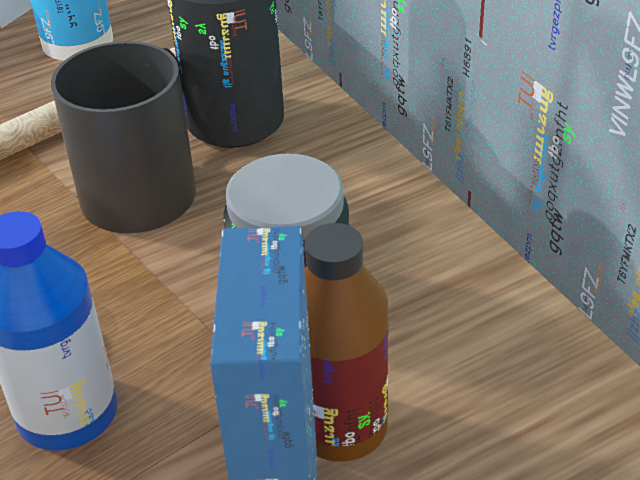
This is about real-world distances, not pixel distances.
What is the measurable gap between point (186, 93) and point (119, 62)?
6.8 centimetres

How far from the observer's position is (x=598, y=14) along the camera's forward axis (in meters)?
0.752

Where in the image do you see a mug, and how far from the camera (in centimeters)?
(129, 143), 74.5 centimeters

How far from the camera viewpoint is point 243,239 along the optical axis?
1.681 ft

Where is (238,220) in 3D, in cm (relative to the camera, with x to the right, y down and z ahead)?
(-5.0, -1.2, 66.9)

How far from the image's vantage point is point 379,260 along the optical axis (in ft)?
2.519

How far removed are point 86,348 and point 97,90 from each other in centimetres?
25.9

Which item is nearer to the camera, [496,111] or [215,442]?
[215,442]

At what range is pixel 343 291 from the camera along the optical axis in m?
0.565

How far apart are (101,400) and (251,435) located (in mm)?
189

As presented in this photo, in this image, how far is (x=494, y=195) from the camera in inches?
37.98

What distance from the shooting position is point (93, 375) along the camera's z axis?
2.076 ft

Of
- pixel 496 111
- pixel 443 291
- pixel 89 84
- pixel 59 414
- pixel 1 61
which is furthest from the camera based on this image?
pixel 1 61

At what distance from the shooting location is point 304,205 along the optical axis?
0.669 m

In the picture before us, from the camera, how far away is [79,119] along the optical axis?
73.6cm

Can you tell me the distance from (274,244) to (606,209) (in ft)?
1.301

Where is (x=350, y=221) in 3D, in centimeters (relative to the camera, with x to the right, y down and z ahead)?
(2.2, -1.4, 80.0)

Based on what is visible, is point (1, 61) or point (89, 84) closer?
point (89, 84)
